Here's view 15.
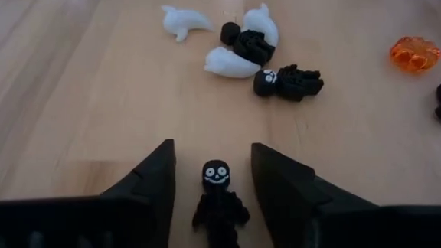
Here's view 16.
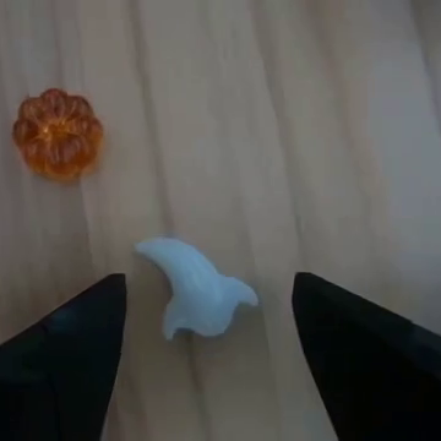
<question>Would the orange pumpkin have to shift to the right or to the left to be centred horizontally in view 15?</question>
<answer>left</answer>
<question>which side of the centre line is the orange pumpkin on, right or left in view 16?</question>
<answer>left</answer>
